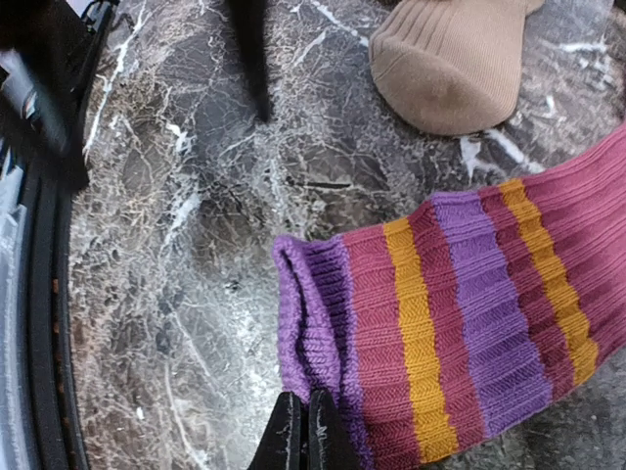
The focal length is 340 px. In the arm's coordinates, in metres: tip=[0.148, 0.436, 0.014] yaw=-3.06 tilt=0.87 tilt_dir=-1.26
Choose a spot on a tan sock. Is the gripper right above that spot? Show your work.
Tan sock: at (460, 59)
Where the gripper would land: (304, 406)
Gap right in the picture: about 0.076 m
Gap up in the picture: about 0.139 m
Picture right, in the arm's axes = (cos(yaw), sin(yaw)) = (cos(-3.06), sin(-3.06)) = (-0.997, -0.082)
Picture up, in the arm's axes = (-sin(yaw), cos(yaw)) = (0.082, -0.997)
Move = gap right * picture right + gap up * picture up = 0.076 * (-0.997, -0.082) + 0.139 * (0.082, -0.997) = (-0.064, -0.145) m
Target = tip + move = (0.148, 0.436) + (-0.064, -0.145) = (0.084, 0.291) m
Distance to move = sqrt((-0.064)^2 + (-0.145)^2) = 0.158 m
Lined up (within 0.02 m)? 0.158 >= 0.02, so no
